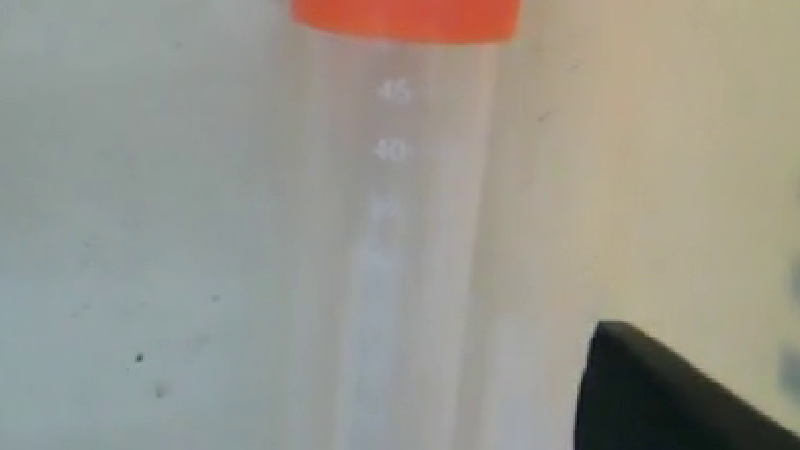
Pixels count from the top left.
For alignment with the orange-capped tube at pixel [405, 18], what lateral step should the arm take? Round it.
Right: 2 cm.
